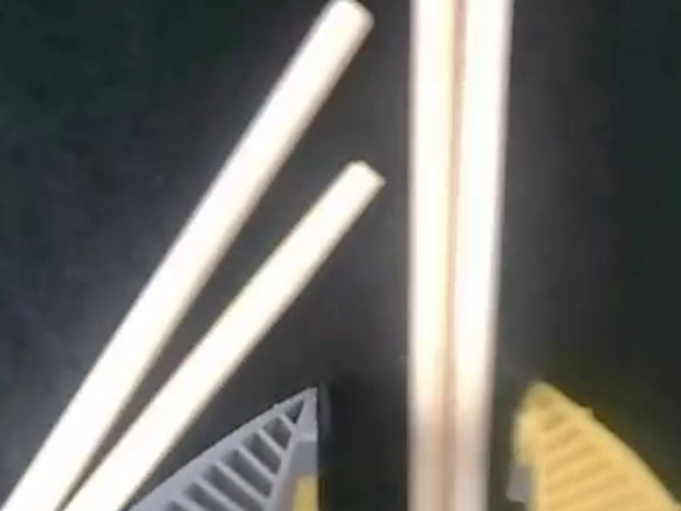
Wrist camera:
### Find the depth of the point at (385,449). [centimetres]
It's about 12.7 cm away.

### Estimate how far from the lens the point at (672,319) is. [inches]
Depth: 4.8 in.

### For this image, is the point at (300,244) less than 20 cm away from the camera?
Yes

